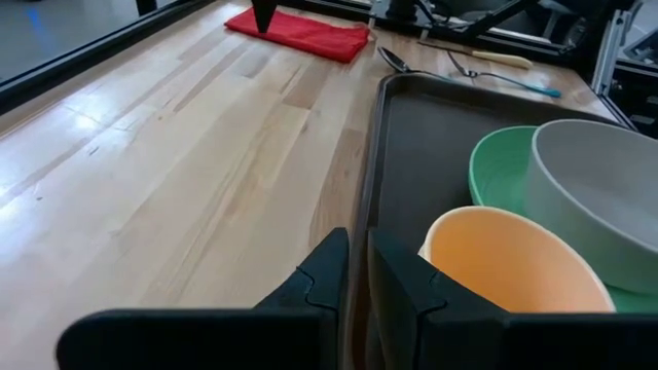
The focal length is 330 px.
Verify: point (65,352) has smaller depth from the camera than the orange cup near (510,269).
yes

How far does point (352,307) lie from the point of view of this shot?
216 mm

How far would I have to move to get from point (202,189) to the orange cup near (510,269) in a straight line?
240 mm

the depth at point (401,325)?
75 mm

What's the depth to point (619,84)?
652 mm

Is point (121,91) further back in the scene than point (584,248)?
yes

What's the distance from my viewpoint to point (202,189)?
288 mm

